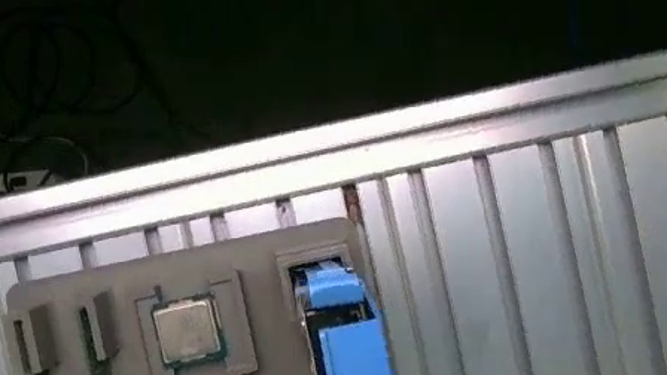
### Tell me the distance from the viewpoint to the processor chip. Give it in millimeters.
328 millimetres

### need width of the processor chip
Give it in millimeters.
34 millimetres

